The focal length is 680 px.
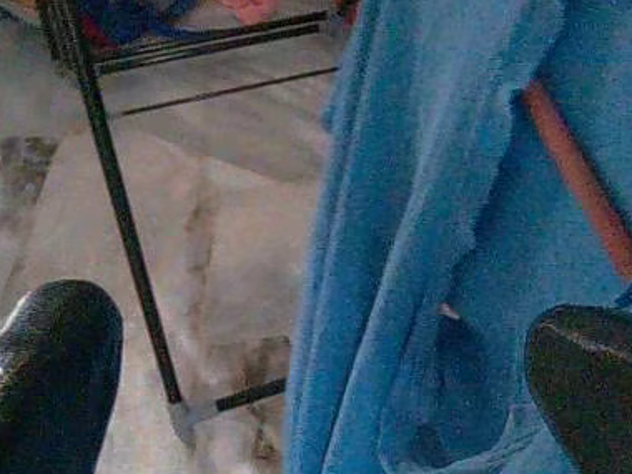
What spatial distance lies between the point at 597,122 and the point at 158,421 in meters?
0.753

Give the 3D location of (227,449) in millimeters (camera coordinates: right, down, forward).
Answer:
(-110, 265, 818)

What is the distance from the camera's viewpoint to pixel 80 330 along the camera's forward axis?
8.4cm

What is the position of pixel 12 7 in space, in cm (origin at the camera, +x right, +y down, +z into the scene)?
(-54.8, -41.3, 123.2)

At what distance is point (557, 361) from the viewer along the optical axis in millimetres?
96

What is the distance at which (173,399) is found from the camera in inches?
30.50

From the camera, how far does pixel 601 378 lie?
85mm

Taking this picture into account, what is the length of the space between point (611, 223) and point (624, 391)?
109 millimetres

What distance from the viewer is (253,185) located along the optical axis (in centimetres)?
113.3

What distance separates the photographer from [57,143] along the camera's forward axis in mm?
1171

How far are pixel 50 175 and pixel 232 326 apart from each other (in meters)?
0.432

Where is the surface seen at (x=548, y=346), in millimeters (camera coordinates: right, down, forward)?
(34, 16, 99)

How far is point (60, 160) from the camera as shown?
1143 millimetres

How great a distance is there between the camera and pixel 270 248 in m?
1.045

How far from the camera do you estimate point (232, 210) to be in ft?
3.583
